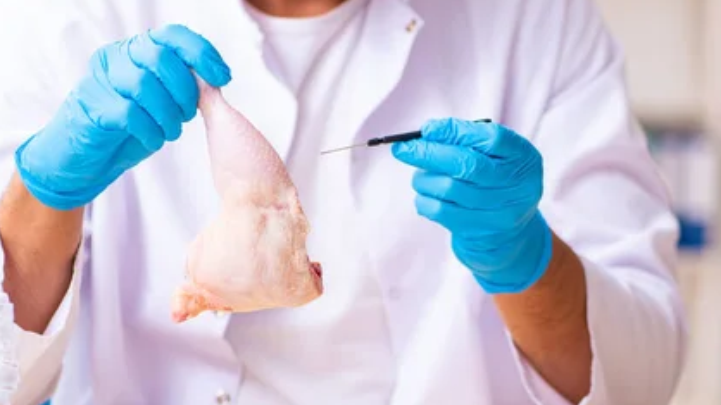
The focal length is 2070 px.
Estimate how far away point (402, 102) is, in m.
1.90
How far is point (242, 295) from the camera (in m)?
1.50
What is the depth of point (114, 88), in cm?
151.8
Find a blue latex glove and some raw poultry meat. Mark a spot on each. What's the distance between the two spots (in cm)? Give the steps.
Blue latex glove: pixel (119, 114), depth: about 151.1 cm
Raw poultry meat: pixel (247, 226), depth: about 149.1 cm
Offset across the image: about 12.6 cm
Depth offset = 151.1 - 149.1 = 2.0 cm
Total distance = sqrt(offset across the image^2 + depth offset^2) = sqrt(12.6^2 + 2.0^2) = 12.8 cm
